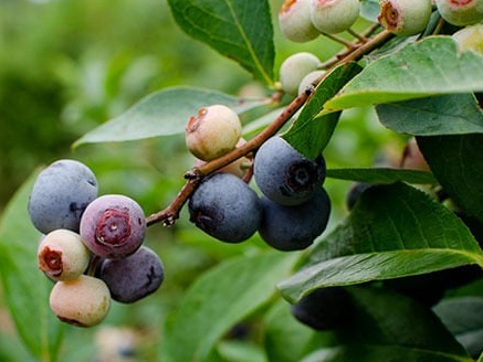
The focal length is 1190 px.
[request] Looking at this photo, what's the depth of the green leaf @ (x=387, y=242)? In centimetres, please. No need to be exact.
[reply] 24 cm
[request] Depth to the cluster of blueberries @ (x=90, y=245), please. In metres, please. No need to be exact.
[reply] 0.23 m
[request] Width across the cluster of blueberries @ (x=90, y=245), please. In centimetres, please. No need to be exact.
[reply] 2 cm
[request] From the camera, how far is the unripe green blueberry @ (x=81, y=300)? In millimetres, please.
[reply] 235 mm
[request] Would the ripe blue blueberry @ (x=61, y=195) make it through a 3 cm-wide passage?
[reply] yep
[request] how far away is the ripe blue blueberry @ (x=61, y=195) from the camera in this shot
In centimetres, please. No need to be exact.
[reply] 23 cm
